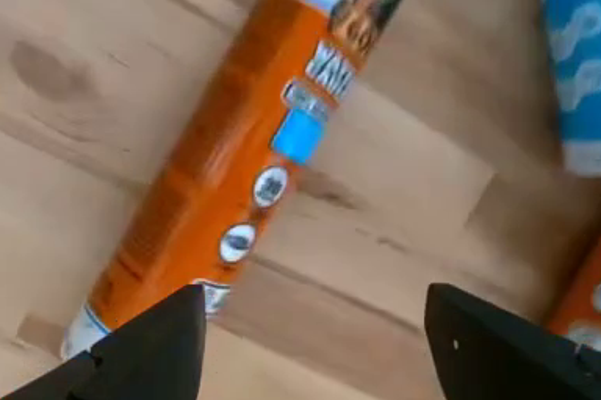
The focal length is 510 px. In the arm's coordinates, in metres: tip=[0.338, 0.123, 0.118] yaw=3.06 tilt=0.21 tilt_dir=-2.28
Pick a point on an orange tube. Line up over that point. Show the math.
Orange tube: at (235, 169)
Where the gripper would land: (276, 221)
Gap right in the picture ~ -0.016 m
Gap up in the picture ~ 0.021 m
Picture right, in the arm's axes = (cos(yaw), sin(yaw)) = (cos(3.06), sin(3.06)) = (-0.997, 0.082)
Picture up, in the arm's axes = (-sin(yaw), cos(yaw)) = (-0.082, -0.997)
Move = gap right * picture right + gap up * picture up = -0.016 * (-0.997, 0.082) + 0.021 * (-0.082, -0.997) = (0.014, -0.022) m
Target = tip + move = (0.338, 0.123) + (0.014, -0.022) = (0.352, 0.101) m
Length of the move = sqrt(0.014**2 + (-0.022)**2) = 0.026 m
Lined up already (within 0.02 m)? 0.026 >= 0.02, so no
